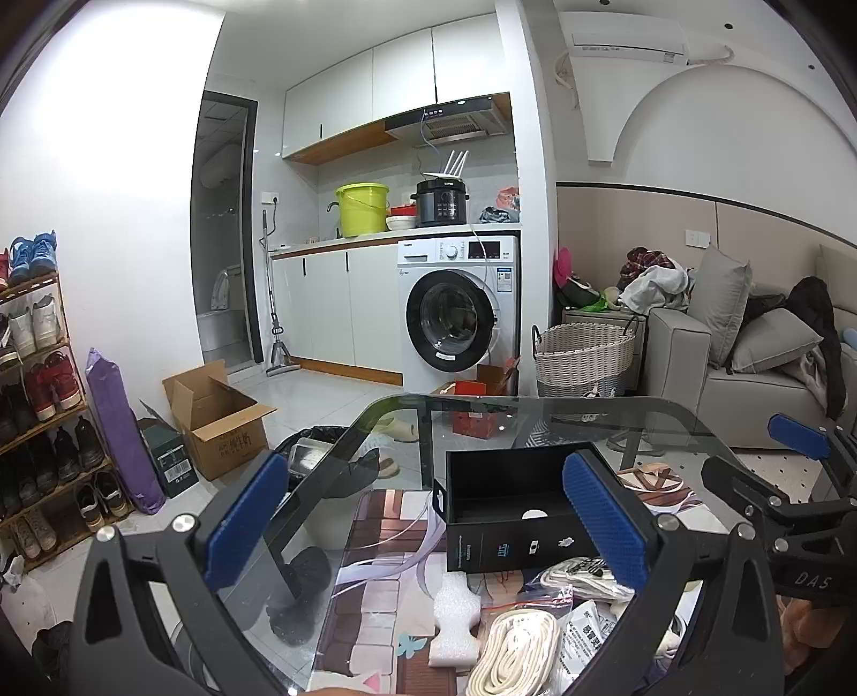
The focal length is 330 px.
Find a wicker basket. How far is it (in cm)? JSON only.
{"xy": [581, 358], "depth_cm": 109.0}
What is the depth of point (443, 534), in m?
0.31
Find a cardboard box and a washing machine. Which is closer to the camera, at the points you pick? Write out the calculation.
Cardboard box: at (221, 421), depth: about 98.9 cm
Washing machine: at (459, 293), depth: about 144.4 cm
Compare the depths: 98.9 < 144.4
Answer: cardboard box
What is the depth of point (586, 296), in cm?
145.7
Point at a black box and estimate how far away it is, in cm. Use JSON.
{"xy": [492, 486], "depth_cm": 35.4}
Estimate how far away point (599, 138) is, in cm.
137.4
